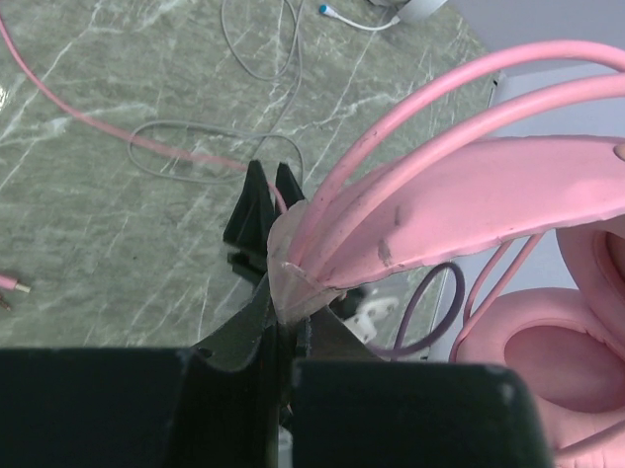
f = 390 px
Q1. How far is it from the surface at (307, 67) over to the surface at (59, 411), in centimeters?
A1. roughly 54.1 cm

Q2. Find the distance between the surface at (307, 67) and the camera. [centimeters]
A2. It's about 51.6 cm away.

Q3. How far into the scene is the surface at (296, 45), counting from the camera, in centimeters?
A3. Around 50.0 cm.

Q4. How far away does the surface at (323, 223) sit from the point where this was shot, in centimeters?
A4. That's 10.1 cm.

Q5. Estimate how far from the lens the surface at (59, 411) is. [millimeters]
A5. The surface at (59, 411) sits about 30 mm away.

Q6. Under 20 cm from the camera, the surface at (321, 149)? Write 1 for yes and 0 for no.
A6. 0

